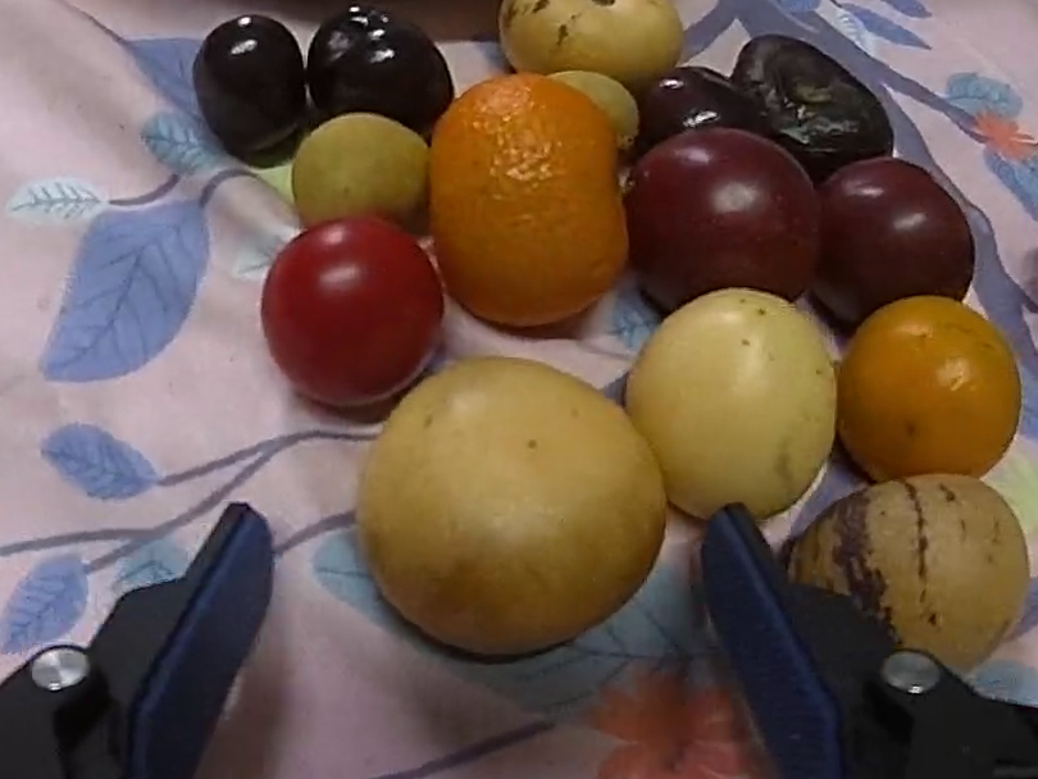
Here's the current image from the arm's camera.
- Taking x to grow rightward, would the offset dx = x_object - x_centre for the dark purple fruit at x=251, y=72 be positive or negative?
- Negative.
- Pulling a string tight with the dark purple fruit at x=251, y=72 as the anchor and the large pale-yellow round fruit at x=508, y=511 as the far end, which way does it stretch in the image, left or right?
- Right.
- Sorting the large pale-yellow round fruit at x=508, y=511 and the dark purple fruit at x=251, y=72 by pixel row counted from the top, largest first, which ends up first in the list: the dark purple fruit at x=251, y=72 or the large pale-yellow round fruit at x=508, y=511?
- The large pale-yellow round fruit.
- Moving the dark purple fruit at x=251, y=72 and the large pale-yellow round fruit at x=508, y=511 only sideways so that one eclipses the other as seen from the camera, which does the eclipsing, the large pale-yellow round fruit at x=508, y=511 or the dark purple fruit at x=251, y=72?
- The large pale-yellow round fruit.
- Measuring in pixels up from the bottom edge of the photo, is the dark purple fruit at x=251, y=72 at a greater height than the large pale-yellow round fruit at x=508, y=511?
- Yes.
